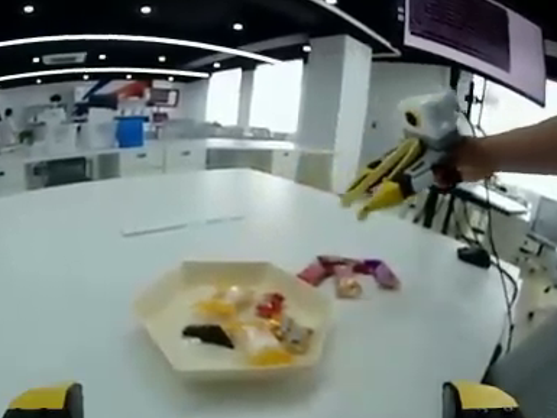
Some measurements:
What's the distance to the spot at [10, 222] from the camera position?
0.54 m
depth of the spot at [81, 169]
2.93 m
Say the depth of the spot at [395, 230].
0.78 m
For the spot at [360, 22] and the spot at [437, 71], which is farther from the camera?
the spot at [437, 71]
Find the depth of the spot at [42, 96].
4.86 m
